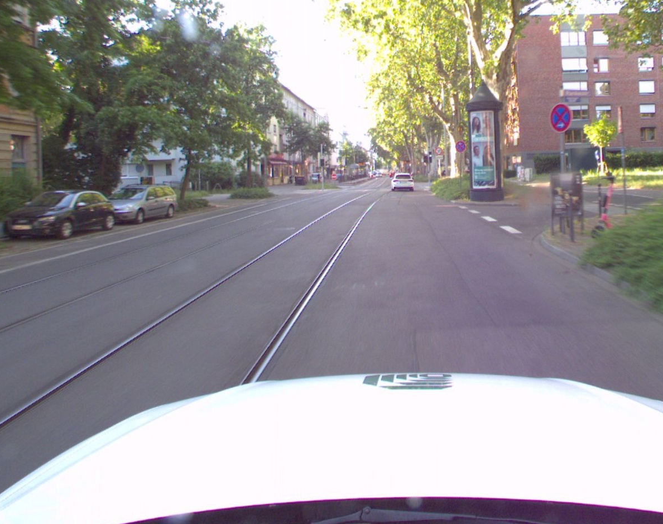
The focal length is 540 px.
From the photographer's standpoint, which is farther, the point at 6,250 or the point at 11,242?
the point at 11,242

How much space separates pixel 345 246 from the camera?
11278 mm

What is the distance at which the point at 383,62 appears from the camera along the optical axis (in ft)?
96.4

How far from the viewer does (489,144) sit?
2273cm

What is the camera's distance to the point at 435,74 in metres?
40.4

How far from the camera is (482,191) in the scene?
23065mm

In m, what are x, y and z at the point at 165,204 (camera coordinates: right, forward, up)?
(-6.86, 23.93, 2.54)

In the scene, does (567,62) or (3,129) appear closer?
(3,129)

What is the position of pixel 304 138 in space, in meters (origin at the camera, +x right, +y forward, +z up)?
(-3.35, 73.24, 16.76)

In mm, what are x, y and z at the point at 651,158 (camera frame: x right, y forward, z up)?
(36162, 55982, 11250)

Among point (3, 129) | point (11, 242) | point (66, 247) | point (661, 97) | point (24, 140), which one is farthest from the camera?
point (661, 97)

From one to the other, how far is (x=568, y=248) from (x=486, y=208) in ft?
37.3

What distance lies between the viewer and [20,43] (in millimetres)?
15293

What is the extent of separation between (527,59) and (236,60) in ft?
162

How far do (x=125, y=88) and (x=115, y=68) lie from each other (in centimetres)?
281

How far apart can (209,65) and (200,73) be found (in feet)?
3.99

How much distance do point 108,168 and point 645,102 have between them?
6223 centimetres

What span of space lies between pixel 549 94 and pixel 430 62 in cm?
3048

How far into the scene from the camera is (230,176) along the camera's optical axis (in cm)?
5176

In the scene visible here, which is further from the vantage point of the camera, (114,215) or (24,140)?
(24,140)

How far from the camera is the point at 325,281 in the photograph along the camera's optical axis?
772 centimetres

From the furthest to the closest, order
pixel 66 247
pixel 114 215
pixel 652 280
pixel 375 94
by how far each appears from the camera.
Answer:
pixel 375 94 > pixel 114 215 > pixel 66 247 > pixel 652 280

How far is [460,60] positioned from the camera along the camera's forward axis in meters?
45.4
